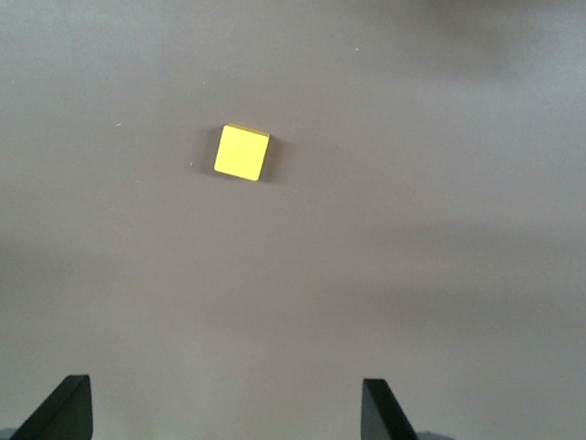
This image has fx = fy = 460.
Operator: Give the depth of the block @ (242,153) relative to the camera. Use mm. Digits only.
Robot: 493
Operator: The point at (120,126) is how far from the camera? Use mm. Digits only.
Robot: 528
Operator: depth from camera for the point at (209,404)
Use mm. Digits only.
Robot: 627
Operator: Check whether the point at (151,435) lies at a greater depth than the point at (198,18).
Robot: yes
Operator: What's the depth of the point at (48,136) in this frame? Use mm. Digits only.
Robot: 529
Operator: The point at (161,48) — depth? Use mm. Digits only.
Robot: 507
